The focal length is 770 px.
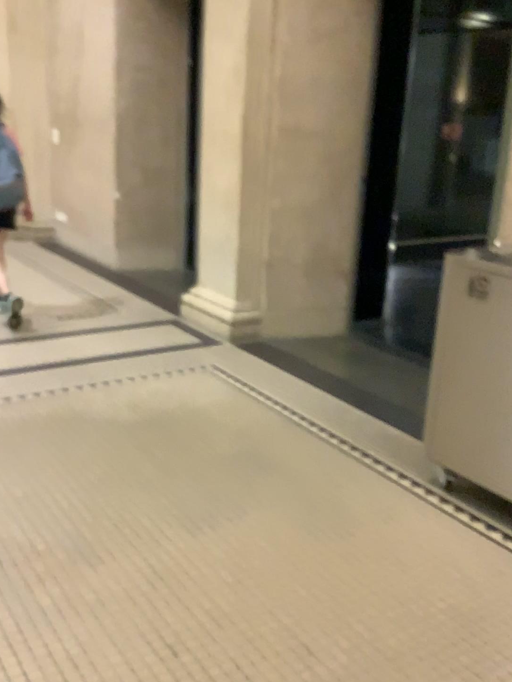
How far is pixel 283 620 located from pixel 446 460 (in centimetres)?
112

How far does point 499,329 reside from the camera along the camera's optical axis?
287 cm

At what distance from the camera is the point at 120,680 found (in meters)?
2.09

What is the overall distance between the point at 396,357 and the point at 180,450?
6.58 feet

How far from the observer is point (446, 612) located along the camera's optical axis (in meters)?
2.46

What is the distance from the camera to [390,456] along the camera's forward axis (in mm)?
3532

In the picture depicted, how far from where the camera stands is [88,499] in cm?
301

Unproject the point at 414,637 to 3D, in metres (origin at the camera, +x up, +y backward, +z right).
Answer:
(-0.89, -2.33, 0.48)

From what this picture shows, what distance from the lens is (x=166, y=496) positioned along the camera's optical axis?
3078mm

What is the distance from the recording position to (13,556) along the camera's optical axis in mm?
2609

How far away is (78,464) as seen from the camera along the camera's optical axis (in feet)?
10.9

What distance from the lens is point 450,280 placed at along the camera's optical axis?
305 centimetres

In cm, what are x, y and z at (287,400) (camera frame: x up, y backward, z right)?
(-32, -416, 17)

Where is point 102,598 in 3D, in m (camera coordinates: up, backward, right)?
(-0.82, -2.42, -0.49)

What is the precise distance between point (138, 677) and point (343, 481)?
1407 mm

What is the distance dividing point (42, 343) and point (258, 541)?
98.1 inches
